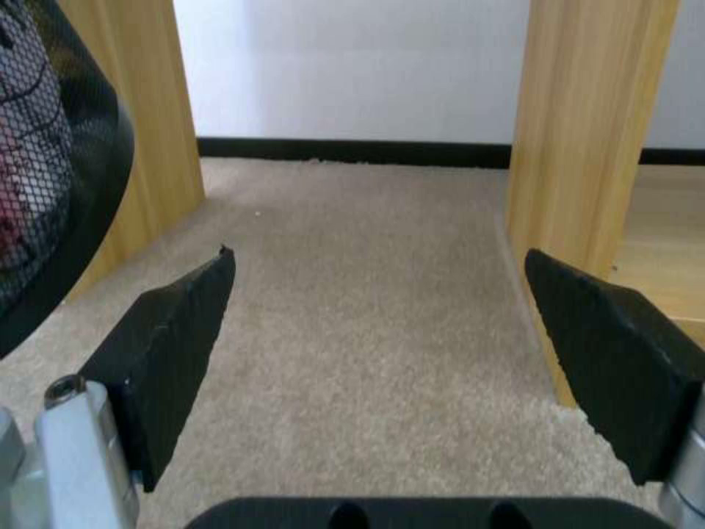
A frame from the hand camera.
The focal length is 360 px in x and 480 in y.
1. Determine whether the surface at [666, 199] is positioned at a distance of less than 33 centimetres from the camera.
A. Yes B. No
B. No
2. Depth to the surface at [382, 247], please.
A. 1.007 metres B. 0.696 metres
B. 0.696 metres
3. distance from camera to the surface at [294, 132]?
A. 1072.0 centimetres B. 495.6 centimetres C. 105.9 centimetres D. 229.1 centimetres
C. 105.9 centimetres
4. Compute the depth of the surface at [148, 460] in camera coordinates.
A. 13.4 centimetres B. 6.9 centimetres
B. 6.9 centimetres
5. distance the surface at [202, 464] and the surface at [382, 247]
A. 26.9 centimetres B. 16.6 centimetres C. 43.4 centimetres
C. 43.4 centimetres
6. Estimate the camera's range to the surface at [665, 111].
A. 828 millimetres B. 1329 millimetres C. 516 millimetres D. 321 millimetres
A. 828 millimetres
